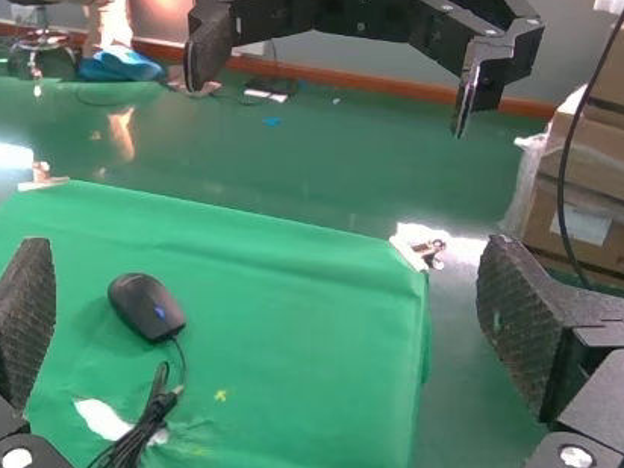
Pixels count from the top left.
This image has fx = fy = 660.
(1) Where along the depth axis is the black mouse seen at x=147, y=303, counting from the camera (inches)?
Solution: About 28.0 inches.
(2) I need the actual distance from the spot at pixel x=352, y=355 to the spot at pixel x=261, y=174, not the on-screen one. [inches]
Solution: About 77.1 inches.
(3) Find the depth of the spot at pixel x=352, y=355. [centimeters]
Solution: About 72.3 centimeters.
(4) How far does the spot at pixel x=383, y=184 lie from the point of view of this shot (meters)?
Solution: About 2.654 meters.
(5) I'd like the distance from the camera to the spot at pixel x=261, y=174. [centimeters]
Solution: About 263.0 centimeters.
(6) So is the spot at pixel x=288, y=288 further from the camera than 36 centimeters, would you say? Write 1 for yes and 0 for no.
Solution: 1
